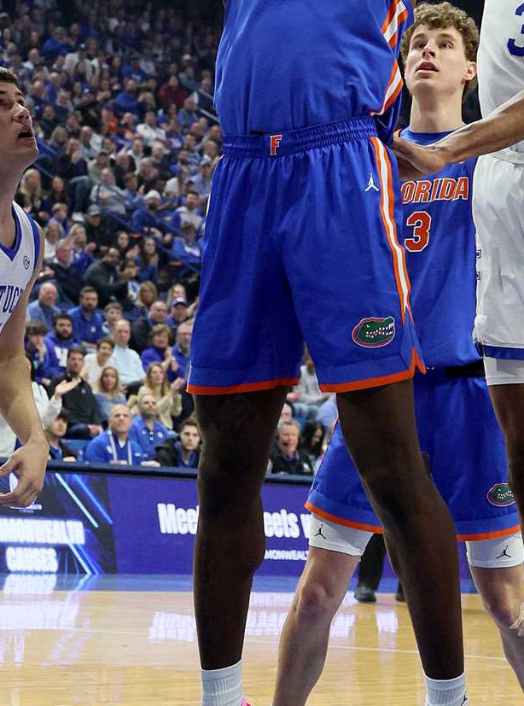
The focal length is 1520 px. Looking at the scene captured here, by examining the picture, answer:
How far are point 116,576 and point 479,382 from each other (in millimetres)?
7663

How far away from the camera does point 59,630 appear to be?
8.52 meters

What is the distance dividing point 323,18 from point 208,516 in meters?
1.31

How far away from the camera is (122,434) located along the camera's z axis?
44.0 ft

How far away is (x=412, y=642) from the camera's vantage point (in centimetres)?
915

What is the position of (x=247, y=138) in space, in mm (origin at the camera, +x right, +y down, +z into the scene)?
(-39, -551, 3891)

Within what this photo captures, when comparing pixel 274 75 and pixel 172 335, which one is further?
pixel 172 335

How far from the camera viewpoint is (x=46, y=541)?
1205cm

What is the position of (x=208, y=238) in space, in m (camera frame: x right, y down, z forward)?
(-0.14, -0.30, 3.96)

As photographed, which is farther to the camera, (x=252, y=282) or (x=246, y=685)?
(x=246, y=685)

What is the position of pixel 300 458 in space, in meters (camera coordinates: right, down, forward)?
(0.39, 1.04, 15.34)

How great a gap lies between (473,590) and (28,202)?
23.7 feet

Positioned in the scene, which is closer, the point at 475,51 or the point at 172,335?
the point at 475,51

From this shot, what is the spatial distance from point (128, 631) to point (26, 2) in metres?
17.8

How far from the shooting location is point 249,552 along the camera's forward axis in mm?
3961

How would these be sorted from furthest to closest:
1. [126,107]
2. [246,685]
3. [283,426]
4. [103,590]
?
[126,107] > [283,426] > [103,590] > [246,685]

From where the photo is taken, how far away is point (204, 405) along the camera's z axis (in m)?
3.94

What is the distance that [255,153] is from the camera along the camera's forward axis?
388cm

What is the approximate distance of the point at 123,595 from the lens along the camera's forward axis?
35.5 feet

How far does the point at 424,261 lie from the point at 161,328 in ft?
36.8

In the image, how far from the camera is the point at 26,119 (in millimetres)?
4177

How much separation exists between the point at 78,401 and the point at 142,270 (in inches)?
206

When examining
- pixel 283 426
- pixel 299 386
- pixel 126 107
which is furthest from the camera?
pixel 126 107
